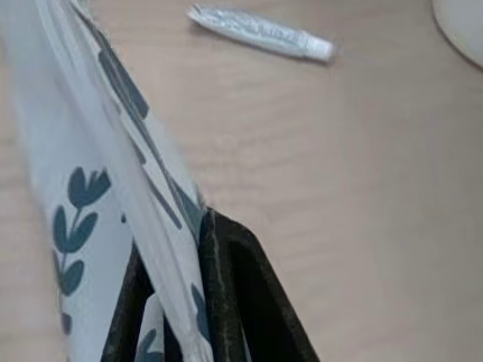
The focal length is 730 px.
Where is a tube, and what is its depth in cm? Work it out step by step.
Location: (260, 33)
Edges: (189, 9), (333, 57)
Apparent size = √((333 - 189)² + (57 - 9)²) = 152 px
True size ≈ 7.6 cm
Depth = focal length · true size / apparent size = 730 · 7.6 / 152 = 36.5 cm
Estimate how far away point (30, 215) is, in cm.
31.2
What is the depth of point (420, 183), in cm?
34.7
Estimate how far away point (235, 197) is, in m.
0.326
